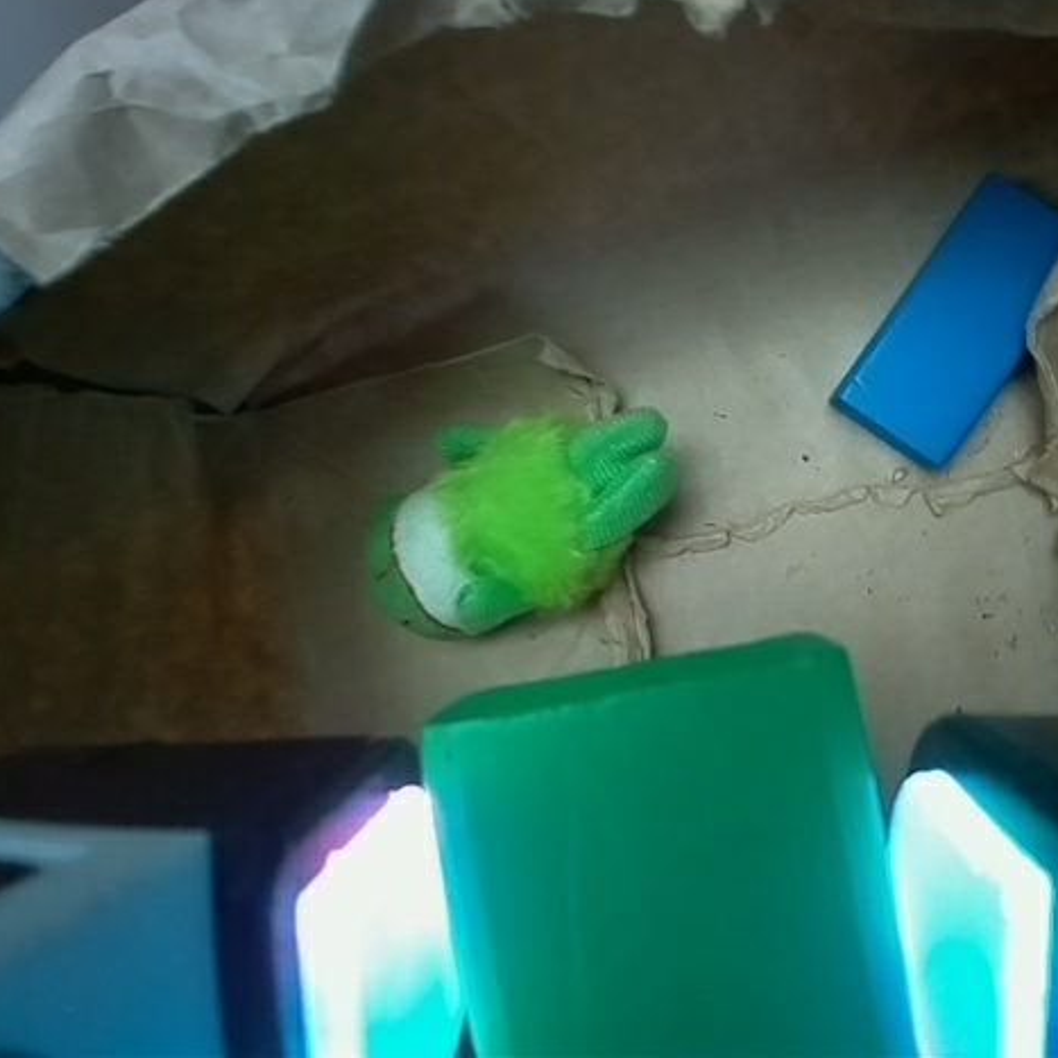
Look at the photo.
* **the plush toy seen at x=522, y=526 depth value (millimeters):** 165
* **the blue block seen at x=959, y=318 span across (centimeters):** 3.2
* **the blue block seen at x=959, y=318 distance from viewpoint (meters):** 0.179
